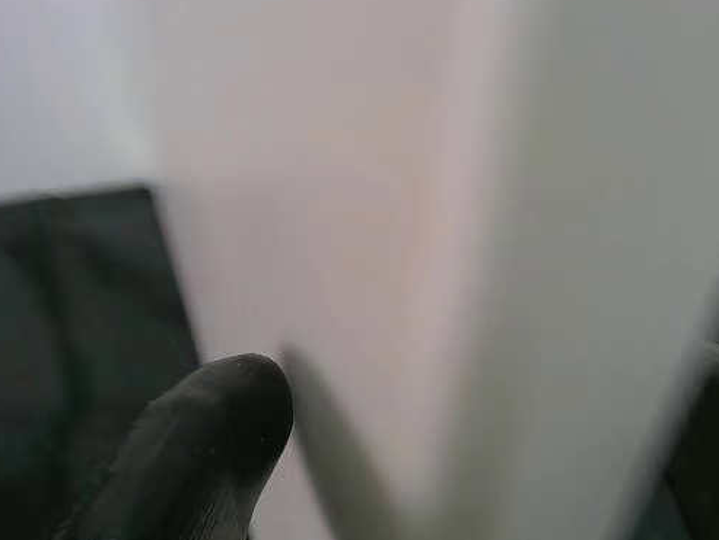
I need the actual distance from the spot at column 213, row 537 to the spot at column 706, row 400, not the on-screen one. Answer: Straight line: 6.3 cm.
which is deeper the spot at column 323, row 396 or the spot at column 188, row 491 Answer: Probably the spot at column 323, row 396.
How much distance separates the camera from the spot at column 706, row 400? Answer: Its depth is about 7.3 cm.
